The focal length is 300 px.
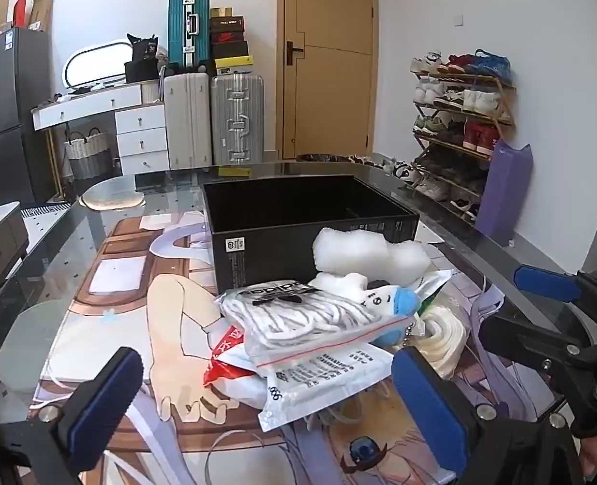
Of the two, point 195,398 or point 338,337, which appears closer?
point 338,337

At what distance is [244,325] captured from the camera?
6.04 inches

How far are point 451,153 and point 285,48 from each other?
1.530 metres

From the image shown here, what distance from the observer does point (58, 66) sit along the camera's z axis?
4.779 ft

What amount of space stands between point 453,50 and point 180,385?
224.9cm

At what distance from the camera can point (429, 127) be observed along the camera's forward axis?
65.51 inches

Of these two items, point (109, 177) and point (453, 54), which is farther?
point (109, 177)

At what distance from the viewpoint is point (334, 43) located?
7.081 ft

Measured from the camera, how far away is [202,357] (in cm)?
18.8

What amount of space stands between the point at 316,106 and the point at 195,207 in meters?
2.315

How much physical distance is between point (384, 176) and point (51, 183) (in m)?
2.352

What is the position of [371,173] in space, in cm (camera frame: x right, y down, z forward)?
(17.4, -16.3, 67.9)

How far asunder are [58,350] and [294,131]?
100.42 inches

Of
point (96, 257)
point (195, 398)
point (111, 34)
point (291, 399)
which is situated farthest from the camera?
point (111, 34)

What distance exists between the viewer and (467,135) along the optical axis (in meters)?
1.399

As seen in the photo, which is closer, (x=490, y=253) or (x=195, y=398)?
(x=195, y=398)

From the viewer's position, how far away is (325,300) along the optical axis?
0.163 meters

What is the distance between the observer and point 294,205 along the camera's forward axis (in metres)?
0.339

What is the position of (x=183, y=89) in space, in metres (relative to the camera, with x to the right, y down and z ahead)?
(-0.705, -0.996, 1.623)

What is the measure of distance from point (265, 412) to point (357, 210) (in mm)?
270

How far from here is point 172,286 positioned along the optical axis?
0.255m

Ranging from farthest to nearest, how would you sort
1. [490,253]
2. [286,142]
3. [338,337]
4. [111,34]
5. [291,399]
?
[286,142] > [111,34] > [490,253] > [338,337] > [291,399]

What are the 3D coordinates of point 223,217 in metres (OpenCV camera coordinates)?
(-0.082, -0.028, 0.319)
